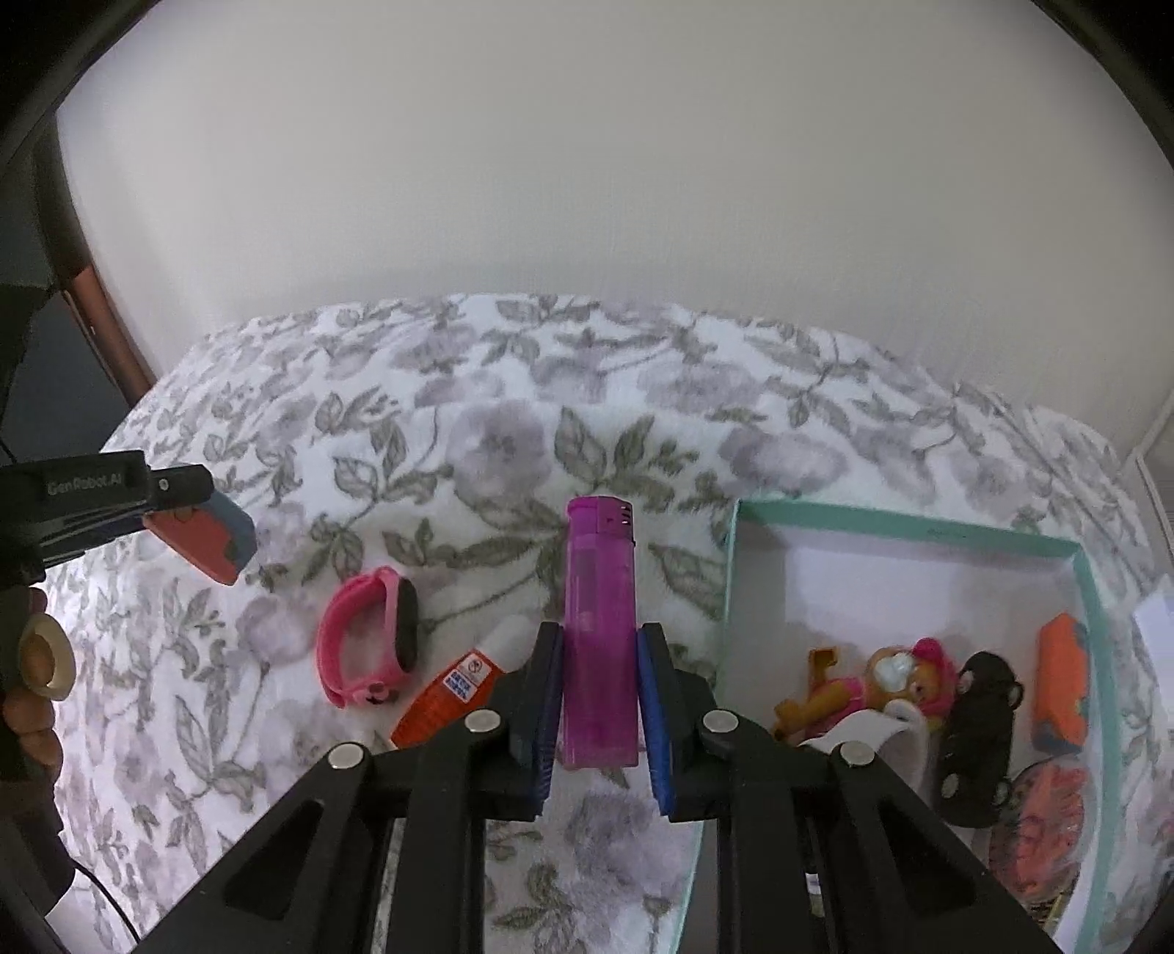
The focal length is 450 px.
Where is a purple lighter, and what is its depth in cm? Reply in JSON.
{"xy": [599, 624], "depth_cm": 12.0}
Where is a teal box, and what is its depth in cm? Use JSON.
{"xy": [881, 516], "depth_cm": 17.3}
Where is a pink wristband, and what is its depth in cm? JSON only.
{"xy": [371, 639], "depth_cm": 18.9}
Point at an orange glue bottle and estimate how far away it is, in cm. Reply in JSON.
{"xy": [459, 690], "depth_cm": 15.5}
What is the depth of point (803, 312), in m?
0.307
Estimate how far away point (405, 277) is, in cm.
39.9
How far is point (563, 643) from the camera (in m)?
0.120
